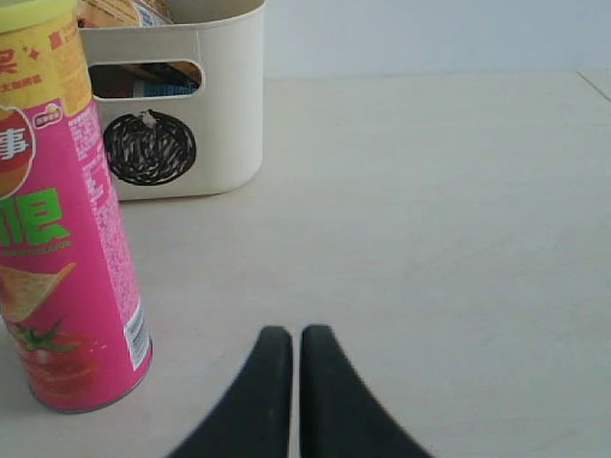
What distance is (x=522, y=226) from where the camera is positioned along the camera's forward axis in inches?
16.57

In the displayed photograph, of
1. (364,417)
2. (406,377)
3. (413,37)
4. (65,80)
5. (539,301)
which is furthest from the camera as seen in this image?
(413,37)

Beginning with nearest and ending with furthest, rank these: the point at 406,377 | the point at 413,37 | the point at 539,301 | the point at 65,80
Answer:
the point at 65,80, the point at 406,377, the point at 539,301, the point at 413,37

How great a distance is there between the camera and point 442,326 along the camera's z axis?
1.125 feet

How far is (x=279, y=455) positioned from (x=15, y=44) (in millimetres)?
174

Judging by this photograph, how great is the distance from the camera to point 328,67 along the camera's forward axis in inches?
25.54

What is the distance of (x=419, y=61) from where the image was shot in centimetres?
64.8

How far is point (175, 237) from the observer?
415 millimetres

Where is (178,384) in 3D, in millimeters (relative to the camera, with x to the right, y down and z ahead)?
(-66, 81, 312)

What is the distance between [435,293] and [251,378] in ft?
0.94

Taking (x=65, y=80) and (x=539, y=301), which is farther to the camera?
(x=539, y=301)

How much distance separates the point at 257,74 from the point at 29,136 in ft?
0.72

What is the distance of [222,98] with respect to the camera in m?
0.40

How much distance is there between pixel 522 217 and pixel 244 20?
9.41 inches

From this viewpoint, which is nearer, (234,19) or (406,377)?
(406,377)

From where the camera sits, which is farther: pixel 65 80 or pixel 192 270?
pixel 192 270

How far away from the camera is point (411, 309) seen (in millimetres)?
354

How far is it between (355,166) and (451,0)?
244 millimetres

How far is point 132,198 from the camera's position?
44.1 centimetres

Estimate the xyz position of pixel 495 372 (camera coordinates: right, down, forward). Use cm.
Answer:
(10.0, 7.5, 31.6)

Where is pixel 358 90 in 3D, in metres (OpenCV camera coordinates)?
(0.056, -0.147, 0.623)

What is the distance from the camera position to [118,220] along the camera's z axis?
26.7cm

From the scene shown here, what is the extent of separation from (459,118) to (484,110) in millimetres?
31
